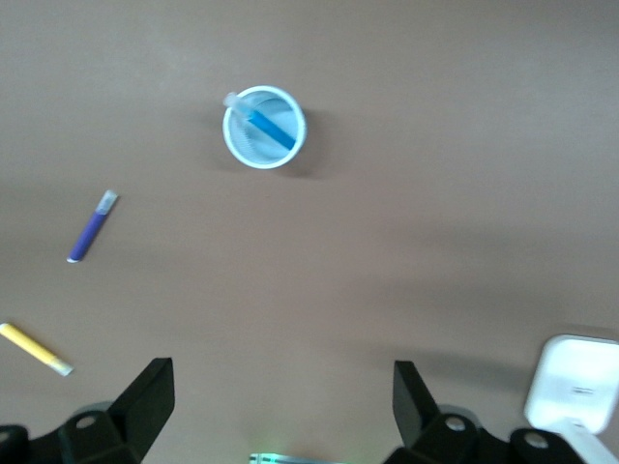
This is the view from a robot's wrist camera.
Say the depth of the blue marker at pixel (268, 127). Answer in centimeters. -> 45.1 cm
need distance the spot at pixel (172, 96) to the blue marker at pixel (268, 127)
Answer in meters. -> 0.160 m
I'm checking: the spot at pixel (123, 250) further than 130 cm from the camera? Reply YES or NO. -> NO
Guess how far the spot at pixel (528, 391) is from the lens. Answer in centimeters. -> 59.8 cm
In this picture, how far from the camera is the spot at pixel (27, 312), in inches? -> 23.9 in
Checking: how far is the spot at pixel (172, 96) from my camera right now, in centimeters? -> 50.8 cm
